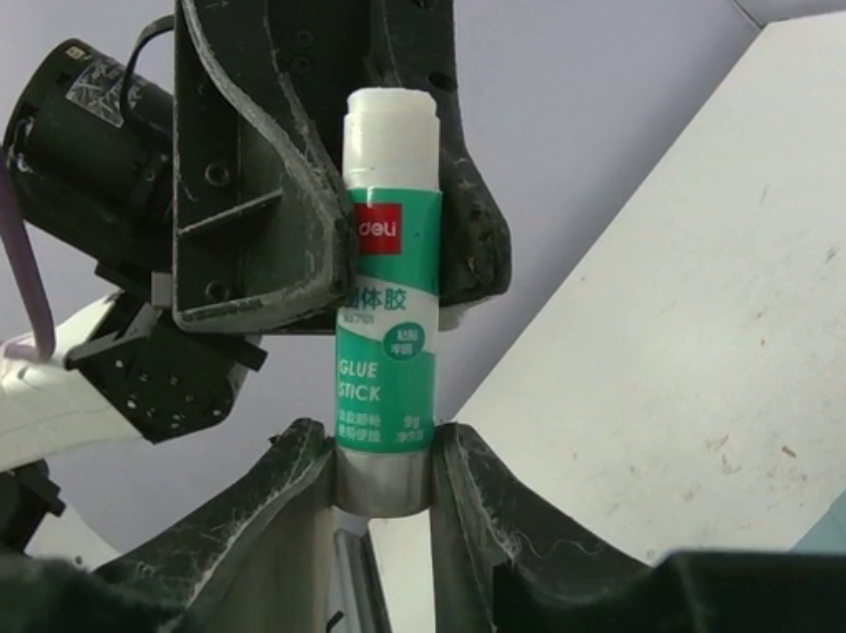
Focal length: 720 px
is the glue tube near 384,344 over 0.03 metres wide
Write 1 for yes and 0 for no. 0
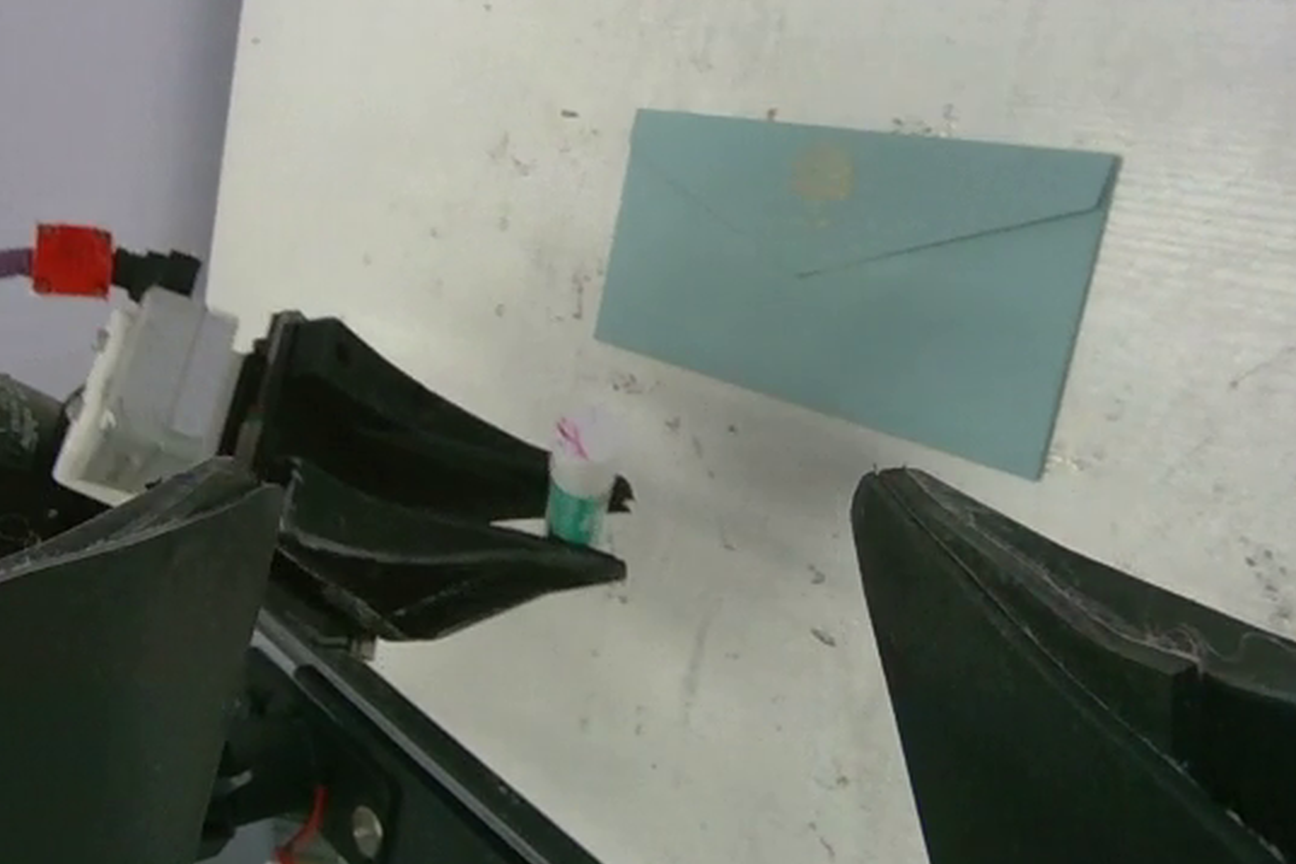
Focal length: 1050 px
is the envelope near 848,264 over 0.05 metres wide
Write 1 for yes and 0 for no. 1
